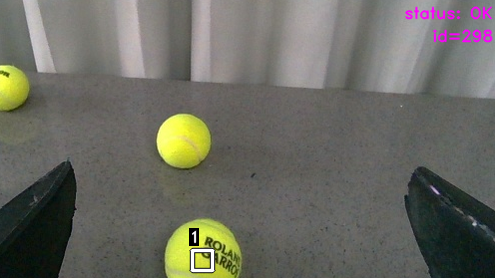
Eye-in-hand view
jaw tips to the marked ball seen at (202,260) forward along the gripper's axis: 5.3 inches
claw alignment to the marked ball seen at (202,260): 0.3 inches to the left, 8.6 inches down
